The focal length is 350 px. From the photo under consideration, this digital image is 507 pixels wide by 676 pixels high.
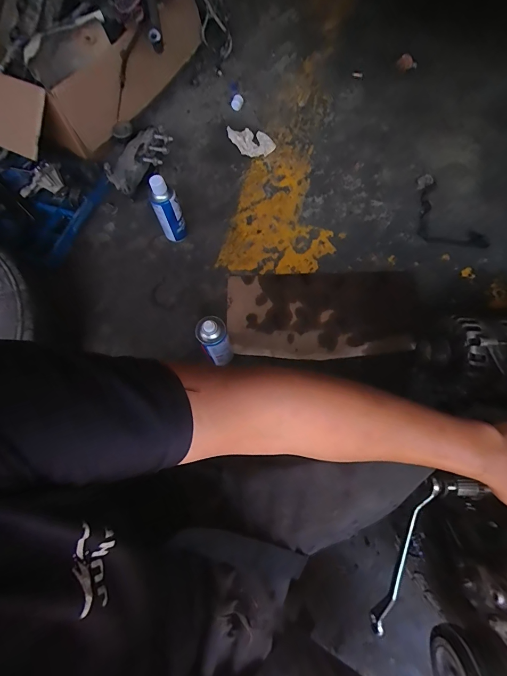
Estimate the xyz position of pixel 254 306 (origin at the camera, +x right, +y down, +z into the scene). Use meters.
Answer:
(0.002, -0.081, 0.905)

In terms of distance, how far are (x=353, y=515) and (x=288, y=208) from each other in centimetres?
81.8

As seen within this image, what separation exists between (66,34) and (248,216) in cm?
60.6

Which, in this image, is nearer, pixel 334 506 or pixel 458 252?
pixel 334 506

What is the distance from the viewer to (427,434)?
320 millimetres

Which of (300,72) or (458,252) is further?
(300,72)

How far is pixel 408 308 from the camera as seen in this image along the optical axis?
0.851m

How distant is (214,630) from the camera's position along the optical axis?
1.226 feet

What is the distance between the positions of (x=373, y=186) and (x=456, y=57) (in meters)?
0.597

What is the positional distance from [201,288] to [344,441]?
0.712 m

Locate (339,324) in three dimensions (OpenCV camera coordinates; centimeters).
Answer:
(21.7, -3.4, 87.6)

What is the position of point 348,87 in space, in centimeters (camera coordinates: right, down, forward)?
(32.8, -87.2, 120.4)

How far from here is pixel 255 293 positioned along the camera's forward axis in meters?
0.918

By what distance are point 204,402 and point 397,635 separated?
73.2 cm

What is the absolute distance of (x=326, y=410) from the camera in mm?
285

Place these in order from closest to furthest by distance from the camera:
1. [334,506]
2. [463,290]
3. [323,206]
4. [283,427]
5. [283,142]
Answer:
[283,427], [334,506], [463,290], [323,206], [283,142]

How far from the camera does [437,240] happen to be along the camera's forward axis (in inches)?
37.36

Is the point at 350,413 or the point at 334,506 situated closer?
the point at 350,413

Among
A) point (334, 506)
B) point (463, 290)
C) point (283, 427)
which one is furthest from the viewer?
point (463, 290)

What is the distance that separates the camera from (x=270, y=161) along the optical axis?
1082 mm

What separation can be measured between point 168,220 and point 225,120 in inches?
19.27

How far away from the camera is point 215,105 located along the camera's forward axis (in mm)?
1188

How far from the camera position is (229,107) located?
1159 mm
